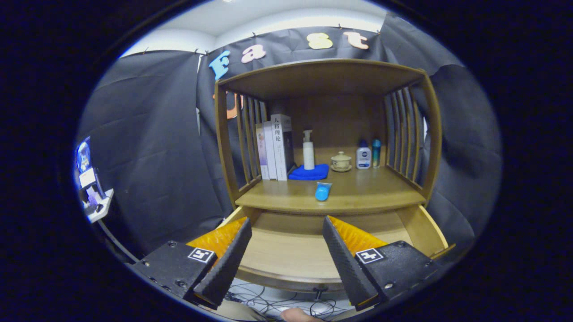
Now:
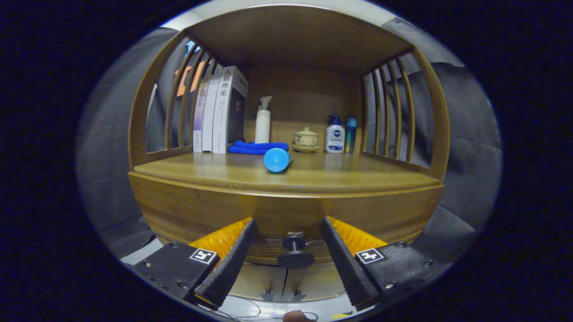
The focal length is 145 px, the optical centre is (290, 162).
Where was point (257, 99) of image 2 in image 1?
[300, 131]
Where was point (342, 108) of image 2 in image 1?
[368, 127]
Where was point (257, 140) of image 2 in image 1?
[305, 165]
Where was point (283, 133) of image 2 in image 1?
[324, 155]
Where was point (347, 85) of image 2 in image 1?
[370, 107]
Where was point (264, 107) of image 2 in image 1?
[307, 139]
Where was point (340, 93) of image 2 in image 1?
[365, 116]
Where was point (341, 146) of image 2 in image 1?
[368, 163]
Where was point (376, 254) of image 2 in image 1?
on the gripper
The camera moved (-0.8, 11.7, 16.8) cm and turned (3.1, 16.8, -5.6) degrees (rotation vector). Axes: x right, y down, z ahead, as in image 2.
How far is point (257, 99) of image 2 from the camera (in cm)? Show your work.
Same point in image 1: (300, 131)
Lens distortion: too large to triangulate
Depth ≈ 43.4 cm
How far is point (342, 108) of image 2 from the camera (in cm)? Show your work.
Same point in image 1: (368, 127)
Lens distortion: too large to triangulate
Depth ≈ 44.7 cm
